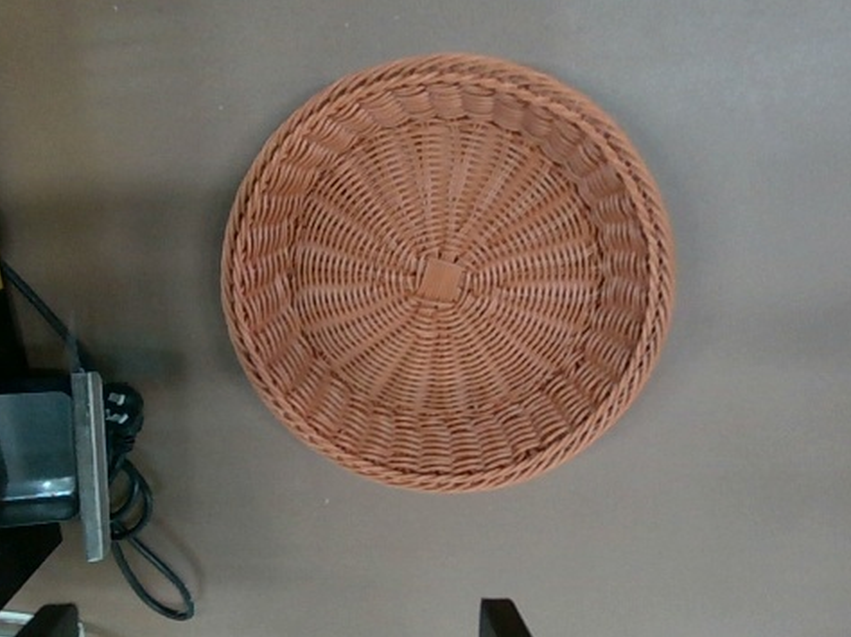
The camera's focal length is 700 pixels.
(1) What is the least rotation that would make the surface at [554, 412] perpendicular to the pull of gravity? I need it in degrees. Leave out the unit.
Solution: 45
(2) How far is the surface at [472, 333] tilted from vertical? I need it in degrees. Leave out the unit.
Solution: 89
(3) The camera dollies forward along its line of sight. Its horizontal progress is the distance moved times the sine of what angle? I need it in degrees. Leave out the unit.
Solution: 17
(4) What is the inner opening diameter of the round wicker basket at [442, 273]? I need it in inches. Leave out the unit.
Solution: 10.8
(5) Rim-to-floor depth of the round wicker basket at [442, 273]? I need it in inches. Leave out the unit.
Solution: 1.7
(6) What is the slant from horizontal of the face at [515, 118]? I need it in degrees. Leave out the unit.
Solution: 60
